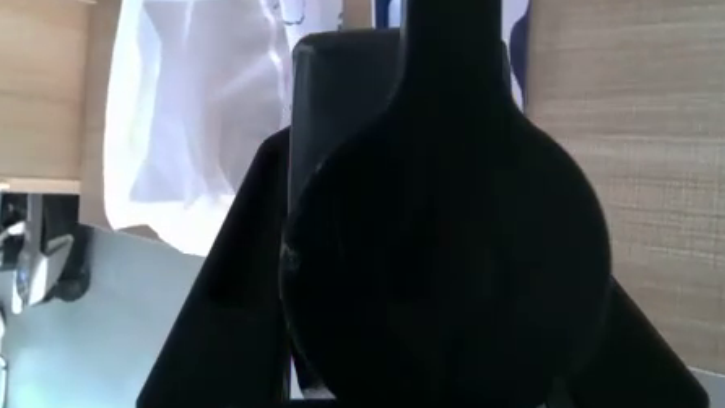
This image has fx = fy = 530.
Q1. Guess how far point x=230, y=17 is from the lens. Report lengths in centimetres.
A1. 55.0

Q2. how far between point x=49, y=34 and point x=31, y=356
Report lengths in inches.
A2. 95.7

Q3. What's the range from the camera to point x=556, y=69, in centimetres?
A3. 37.0

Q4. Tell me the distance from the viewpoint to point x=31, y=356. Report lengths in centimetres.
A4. 259.3

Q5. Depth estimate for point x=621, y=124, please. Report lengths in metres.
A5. 0.346

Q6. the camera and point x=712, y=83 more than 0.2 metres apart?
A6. yep

